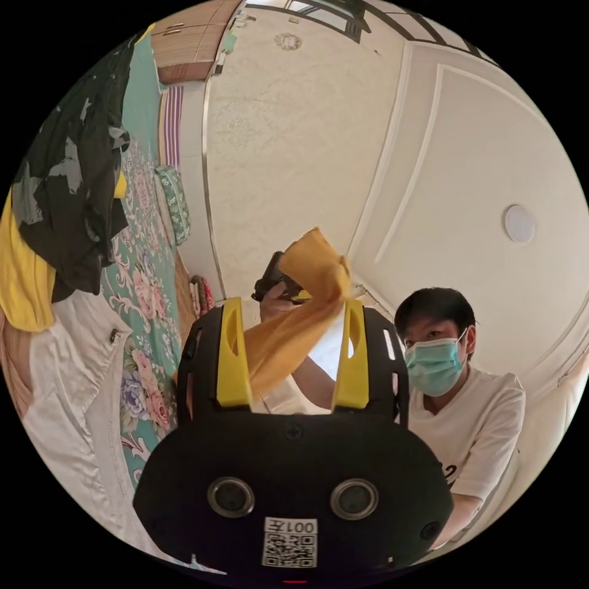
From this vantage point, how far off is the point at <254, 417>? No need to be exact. 5 centimeters
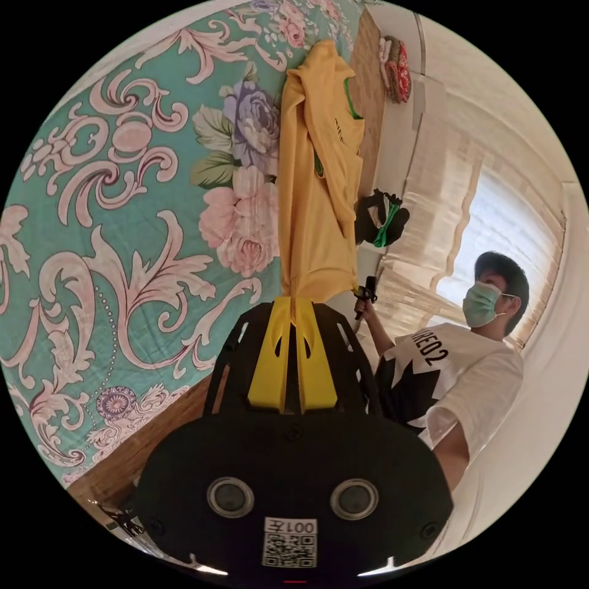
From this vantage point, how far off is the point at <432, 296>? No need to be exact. 120 centimeters
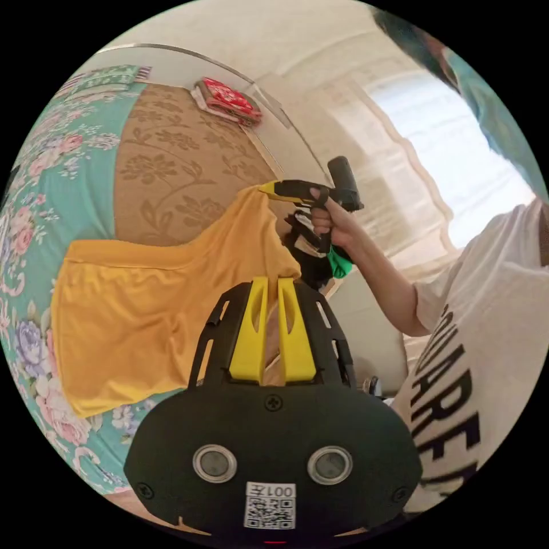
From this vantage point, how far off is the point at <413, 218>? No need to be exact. 66 centimeters
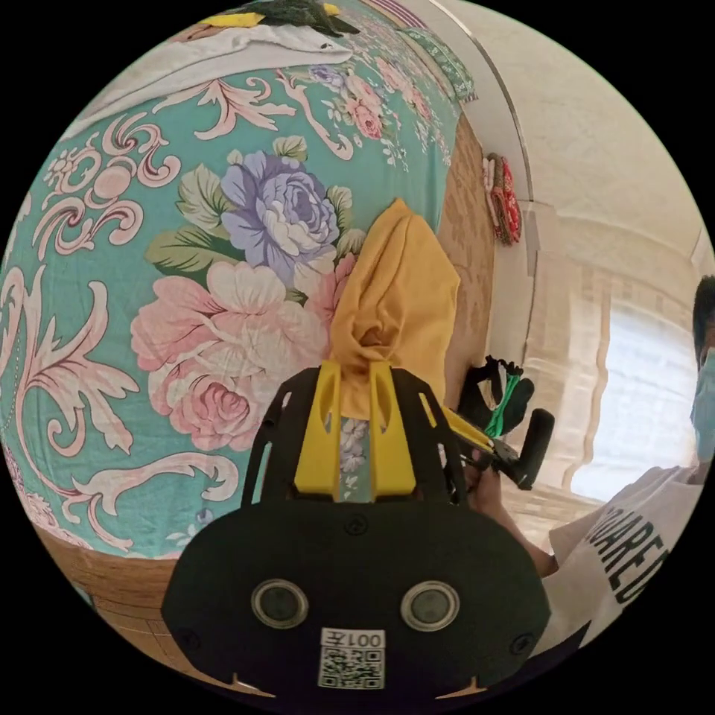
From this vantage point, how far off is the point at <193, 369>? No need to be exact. 10 centimeters
